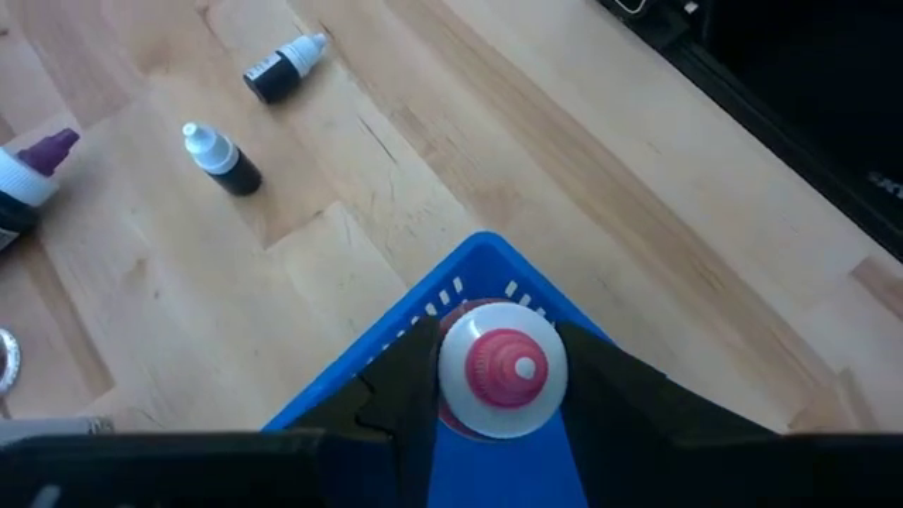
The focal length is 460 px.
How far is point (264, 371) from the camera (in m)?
0.21
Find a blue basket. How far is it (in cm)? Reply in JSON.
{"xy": [518, 472], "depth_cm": 18.8}
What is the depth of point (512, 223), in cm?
22.4
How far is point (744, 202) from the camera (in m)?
0.22
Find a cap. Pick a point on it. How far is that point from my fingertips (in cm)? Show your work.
Where the fingertips would meet: at (497, 338), depth ≈ 11.0 cm
Cap: at (212, 148), depth ≈ 19.8 cm
Ahead = object depth - fingertip depth = 19.8 - 11.0 = 8.8 cm
Right of the fingertips ≈ -11.6 cm
Down from the fingertips ≈ -6.7 cm
Total distance = √(ahead² + right² + down²) = √(8.8² + (-11.6)² + (-6.7)²) = 16.0 cm
